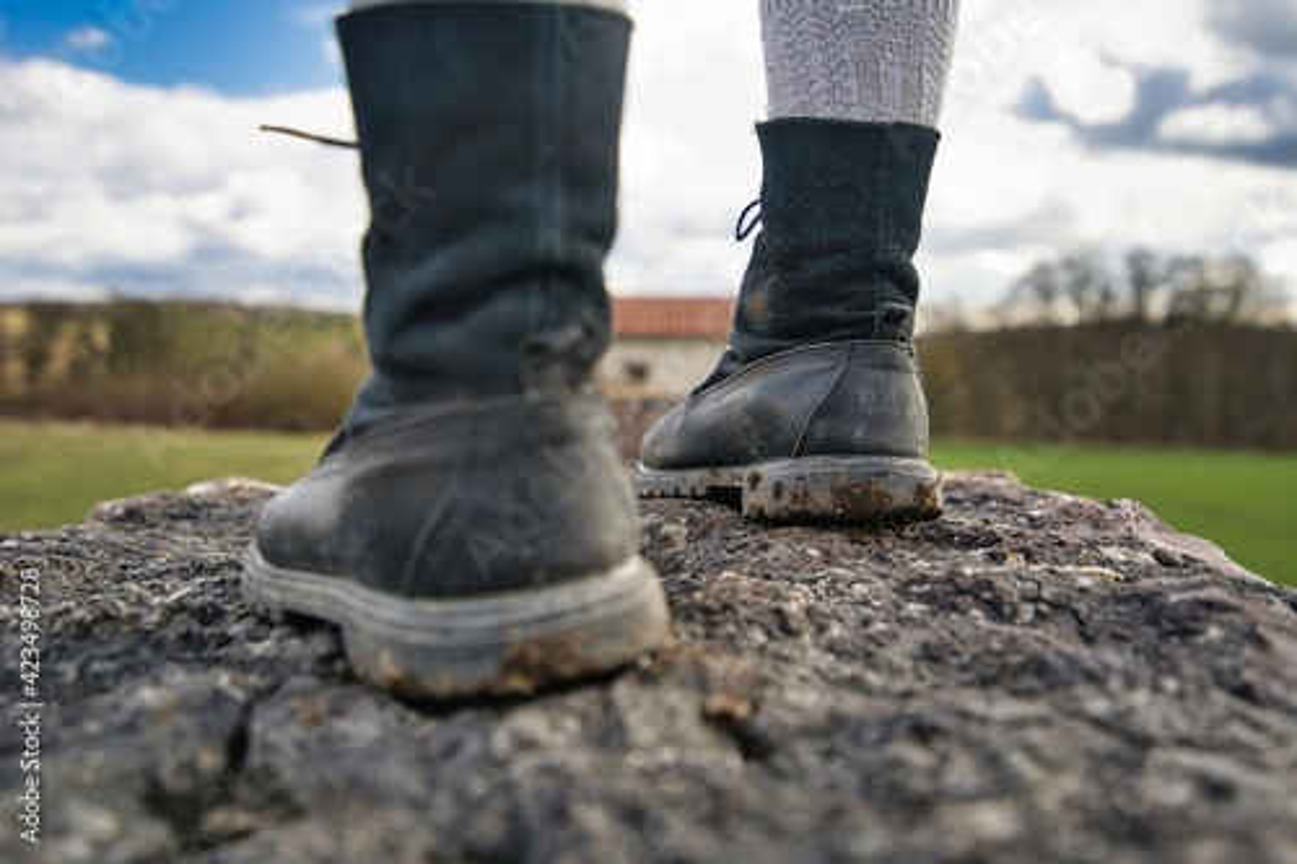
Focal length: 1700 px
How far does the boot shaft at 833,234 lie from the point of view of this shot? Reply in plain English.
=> From the viewpoint of this photo, the boot shaft at 833,234 is 35.3 inches away.
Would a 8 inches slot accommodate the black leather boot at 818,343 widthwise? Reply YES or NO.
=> YES
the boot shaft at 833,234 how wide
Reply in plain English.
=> The span of the boot shaft at 833,234 from edge to edge is 4.9 inches.
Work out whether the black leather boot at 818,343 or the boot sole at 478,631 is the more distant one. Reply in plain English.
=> Of the black leather boot at 818,343 and the boot sole at 478,631, the more remote from the camera is the black leather boot.
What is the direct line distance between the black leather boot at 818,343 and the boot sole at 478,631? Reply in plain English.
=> Taking depth into account, the black leather boot at 818,343 and the boot sole at 478,631 are 12.7 inches apart.
